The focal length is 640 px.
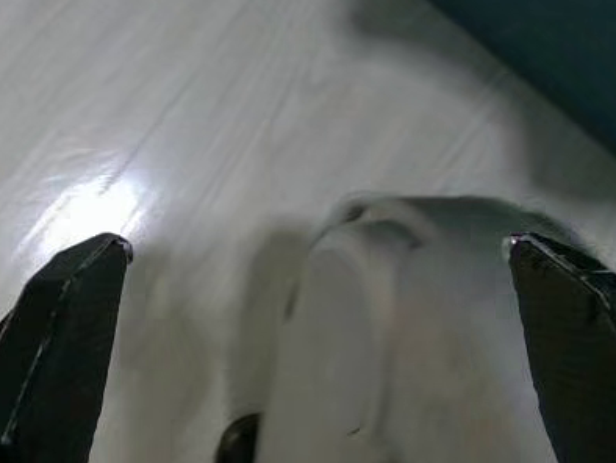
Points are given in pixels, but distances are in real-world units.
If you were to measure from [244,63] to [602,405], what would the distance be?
0.44 metres

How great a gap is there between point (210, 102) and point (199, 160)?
4.6 cm

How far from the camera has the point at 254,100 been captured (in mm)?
488

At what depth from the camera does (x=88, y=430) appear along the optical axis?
0.09 meters

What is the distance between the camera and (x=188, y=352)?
0.47 meters

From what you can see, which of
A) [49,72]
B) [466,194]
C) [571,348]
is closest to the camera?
[571,348]

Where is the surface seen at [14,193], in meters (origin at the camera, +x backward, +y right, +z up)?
(-0.440, -0.210, 0.027)

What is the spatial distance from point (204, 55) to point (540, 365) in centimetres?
42.5

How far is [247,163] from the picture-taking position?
0.48m

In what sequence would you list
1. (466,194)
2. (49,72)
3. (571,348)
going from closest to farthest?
1. (571,348)
2. (49,72)
3. (466,194)

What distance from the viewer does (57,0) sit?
45.3cm

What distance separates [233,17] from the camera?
487mm

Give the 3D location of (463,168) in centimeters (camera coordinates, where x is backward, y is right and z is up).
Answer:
(-53.2, 12.9, 5.3)

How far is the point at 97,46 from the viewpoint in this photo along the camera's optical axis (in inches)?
18.06

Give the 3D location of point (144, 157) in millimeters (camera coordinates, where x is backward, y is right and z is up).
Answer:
(-465, -122, 56)

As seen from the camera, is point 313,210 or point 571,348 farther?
point 313,210

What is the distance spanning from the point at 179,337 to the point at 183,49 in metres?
0.22

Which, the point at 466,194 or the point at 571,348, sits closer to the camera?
the point at 571,348

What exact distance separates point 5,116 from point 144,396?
8.86 inches

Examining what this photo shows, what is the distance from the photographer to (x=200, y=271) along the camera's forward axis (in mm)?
471

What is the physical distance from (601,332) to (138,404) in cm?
41.7

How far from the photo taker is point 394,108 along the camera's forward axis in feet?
1.70
